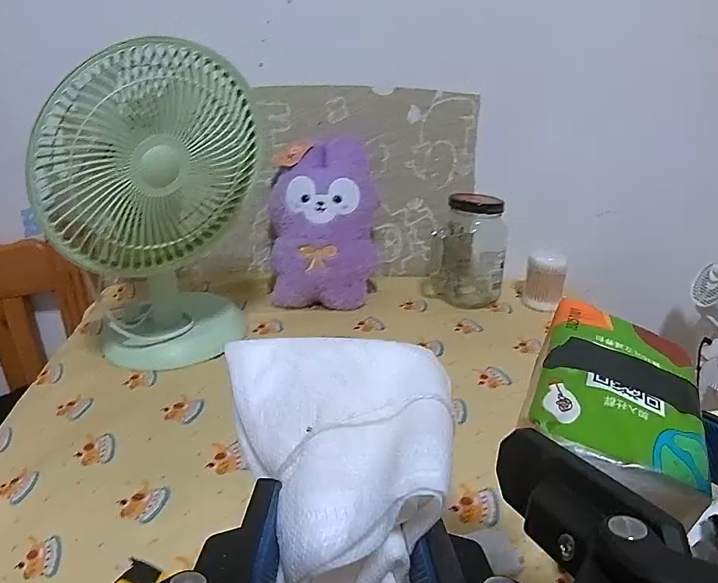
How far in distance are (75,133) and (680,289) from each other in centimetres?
97.8

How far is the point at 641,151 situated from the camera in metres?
0.69

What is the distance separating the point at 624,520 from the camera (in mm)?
63

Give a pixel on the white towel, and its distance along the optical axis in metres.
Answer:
(350, 434), 0.108 metres

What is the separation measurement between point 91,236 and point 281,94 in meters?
0.36

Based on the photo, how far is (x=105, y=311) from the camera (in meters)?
0.57

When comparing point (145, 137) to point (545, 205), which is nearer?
point (145, 137)

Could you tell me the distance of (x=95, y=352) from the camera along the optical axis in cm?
49.6

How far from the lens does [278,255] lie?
60.4cm

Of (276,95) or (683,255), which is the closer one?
(276,95)

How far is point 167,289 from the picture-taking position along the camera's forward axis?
0.51 m

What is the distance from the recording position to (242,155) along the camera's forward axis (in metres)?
0.43

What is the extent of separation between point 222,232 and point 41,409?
0.25 metres

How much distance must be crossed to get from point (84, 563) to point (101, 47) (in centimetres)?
63.9

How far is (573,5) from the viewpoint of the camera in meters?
0.60

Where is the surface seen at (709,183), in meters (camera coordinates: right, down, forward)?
(0.656, -0.234, 0.718)

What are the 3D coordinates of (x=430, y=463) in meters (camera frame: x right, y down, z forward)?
(0.016, 0.038, 0.101)

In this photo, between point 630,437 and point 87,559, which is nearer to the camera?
point 630,437
